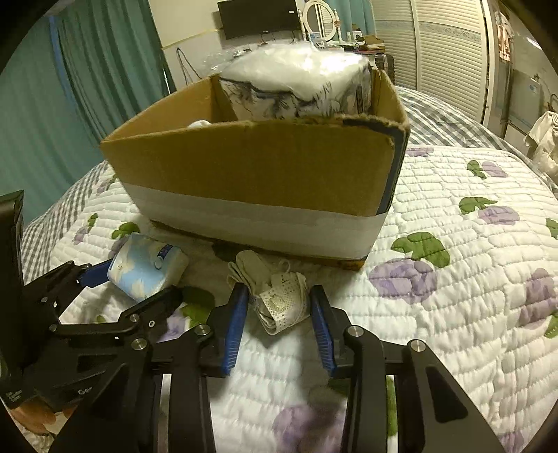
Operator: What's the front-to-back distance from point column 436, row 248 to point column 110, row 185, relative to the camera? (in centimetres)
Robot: 15.6
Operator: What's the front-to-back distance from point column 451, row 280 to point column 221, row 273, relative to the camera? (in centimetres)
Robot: 5.8
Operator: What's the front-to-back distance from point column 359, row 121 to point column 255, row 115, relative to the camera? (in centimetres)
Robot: 2.1
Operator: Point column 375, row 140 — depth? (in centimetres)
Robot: 6.9
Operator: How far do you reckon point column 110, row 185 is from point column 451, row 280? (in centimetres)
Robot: 45.5
